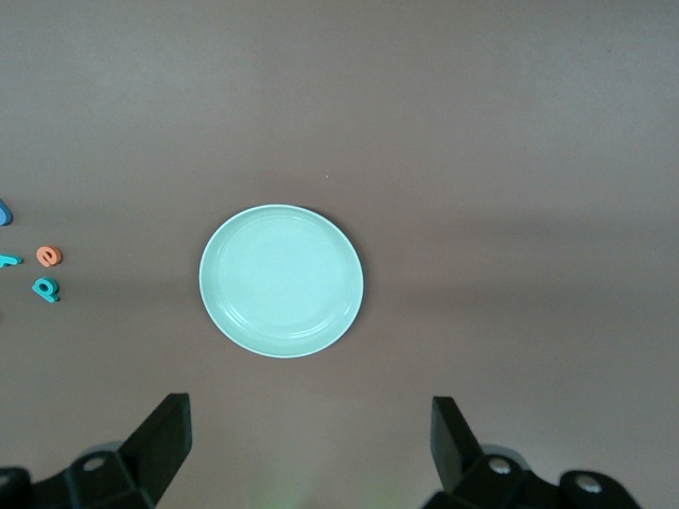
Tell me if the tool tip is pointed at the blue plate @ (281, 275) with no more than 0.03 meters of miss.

no

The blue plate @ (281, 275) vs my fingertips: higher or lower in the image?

higher

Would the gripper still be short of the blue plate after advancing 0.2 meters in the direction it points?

yes

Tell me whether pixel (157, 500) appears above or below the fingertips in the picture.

below

